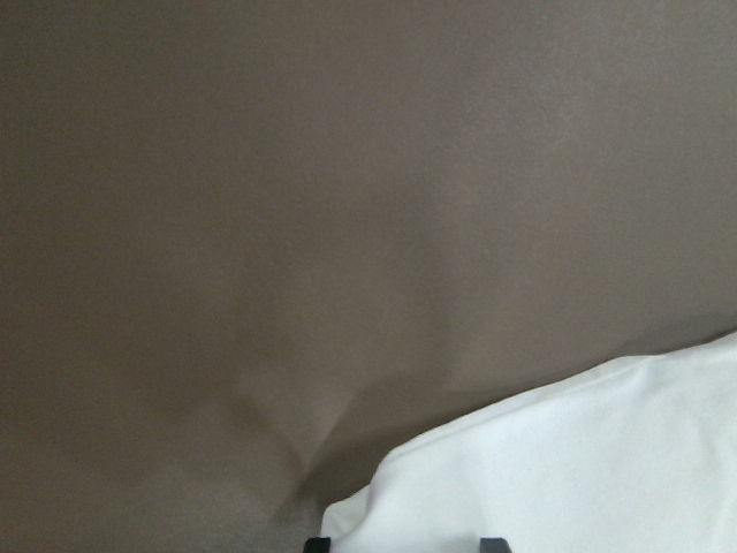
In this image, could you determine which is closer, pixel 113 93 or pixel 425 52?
pixel 113 93

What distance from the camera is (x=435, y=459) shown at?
163 millimetres

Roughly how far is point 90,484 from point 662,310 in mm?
199

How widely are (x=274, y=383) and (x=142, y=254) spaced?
0.173 feet

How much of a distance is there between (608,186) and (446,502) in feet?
0.391

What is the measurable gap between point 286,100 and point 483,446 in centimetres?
12.1

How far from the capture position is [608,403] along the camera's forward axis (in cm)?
18.5

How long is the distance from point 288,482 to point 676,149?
0.579ft

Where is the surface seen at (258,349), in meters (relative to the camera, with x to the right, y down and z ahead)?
(-0.033, 0.021, 0.158)

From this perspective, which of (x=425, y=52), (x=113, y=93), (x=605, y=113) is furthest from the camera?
(x=605, y=113)

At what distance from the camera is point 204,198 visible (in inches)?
5.89

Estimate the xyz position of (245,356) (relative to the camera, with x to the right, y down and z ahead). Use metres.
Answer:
(-0.036, 0.023, 0.158)

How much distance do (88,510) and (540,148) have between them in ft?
0.577

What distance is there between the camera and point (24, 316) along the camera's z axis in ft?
0.460

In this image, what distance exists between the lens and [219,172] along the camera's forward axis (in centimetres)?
15.0

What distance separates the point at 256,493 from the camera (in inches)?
6.41

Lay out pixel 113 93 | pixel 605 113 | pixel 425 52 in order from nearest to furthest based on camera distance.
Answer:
1. pixel 113 93
2. pixel 425 52
3. pixel 605 113

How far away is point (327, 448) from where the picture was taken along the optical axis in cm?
16.8

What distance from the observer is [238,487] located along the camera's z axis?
161 mm

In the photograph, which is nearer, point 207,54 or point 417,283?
point 207,54

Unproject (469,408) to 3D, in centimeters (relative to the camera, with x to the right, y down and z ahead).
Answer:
(3.4, 4.3, 18.0)

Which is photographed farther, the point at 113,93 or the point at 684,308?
the point at 684,308

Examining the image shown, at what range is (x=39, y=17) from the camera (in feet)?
0.439
